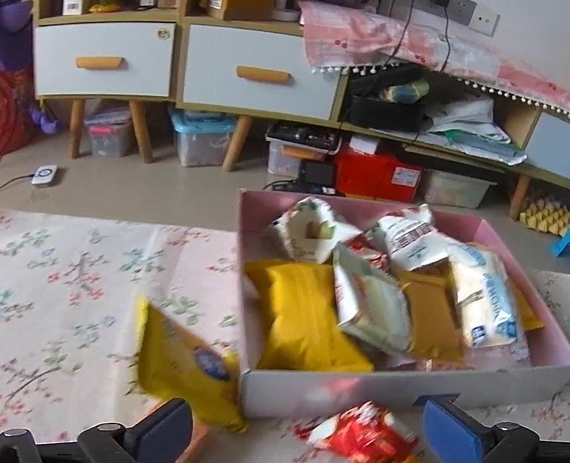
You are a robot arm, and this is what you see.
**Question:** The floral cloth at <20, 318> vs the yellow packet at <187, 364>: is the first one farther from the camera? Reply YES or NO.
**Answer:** YES.

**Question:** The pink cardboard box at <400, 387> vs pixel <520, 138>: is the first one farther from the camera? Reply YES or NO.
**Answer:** NO.

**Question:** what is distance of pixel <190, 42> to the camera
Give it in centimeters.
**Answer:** 91.4 centimeters.

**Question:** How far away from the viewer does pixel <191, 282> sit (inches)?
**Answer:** 13.2 inches.

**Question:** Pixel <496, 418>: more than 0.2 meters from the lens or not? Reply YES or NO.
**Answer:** YES.

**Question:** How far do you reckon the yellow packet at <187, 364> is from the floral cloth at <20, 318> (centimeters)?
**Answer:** 15.8 centimeters.

